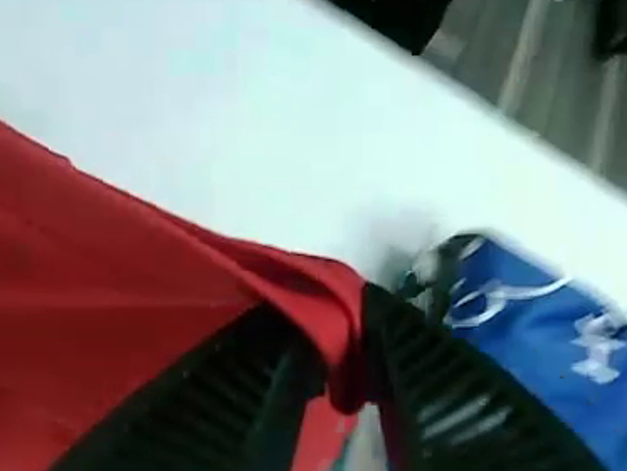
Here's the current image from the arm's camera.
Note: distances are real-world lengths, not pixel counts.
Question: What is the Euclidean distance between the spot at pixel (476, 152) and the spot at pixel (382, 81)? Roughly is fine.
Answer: About 76 mm.

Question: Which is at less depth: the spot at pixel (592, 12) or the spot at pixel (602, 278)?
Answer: The spot at pixel (602, 278).

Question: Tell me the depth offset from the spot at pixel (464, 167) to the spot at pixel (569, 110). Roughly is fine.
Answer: About 1095 mm.

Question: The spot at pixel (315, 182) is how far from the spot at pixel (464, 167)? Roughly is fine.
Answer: About 105 mm.

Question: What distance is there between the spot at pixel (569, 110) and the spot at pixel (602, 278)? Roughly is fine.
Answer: About 1184 mm.

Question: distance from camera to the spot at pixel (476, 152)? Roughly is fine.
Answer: About 484 mm.

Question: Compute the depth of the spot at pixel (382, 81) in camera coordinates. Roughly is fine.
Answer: About 479 mm.

